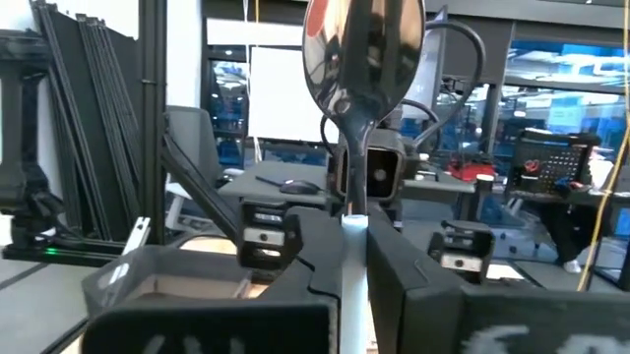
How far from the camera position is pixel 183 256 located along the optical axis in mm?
557

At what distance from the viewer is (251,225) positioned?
9.31 inches

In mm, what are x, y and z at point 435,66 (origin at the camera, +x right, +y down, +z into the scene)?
(338, -328, 936)

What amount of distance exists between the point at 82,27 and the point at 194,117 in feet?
3.446

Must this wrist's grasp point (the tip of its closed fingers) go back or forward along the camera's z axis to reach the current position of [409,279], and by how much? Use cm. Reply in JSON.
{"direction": "back", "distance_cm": 4.5}

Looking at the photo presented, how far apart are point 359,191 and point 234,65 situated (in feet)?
11.265

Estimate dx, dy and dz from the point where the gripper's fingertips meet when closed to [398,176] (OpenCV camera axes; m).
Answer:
(0.046, -0.019, 0.124)

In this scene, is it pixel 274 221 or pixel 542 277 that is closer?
pixel 274 221

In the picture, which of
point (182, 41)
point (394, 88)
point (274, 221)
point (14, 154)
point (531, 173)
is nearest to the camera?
point (394, 88)

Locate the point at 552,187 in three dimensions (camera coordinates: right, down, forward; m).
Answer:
(1.488, 0.062, 2.030)

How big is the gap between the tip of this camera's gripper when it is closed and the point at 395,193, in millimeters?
138

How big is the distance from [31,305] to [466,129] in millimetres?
3680

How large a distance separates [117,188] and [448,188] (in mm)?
2480

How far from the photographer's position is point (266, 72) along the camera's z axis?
3.059m

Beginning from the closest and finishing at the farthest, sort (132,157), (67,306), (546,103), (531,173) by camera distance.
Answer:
1. (67,306)
2. (531,173)
3. (132,157)
4. (546,103)

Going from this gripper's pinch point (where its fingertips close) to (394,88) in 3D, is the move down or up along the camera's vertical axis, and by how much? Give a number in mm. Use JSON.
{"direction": "up", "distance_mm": 47}

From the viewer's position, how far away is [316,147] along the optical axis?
3.197 meters

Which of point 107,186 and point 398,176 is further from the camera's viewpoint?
point 107,186

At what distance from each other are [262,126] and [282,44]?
31.65 inches

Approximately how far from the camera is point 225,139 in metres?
3.394

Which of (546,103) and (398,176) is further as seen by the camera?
(546,103)

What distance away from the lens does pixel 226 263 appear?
562mm

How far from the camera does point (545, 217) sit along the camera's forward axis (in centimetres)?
286.5

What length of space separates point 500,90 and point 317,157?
2077 mm

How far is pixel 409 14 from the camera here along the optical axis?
99mm

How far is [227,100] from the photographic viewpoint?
3309mm

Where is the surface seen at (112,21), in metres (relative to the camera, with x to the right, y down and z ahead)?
(-1.564, -1.176, 2.369)
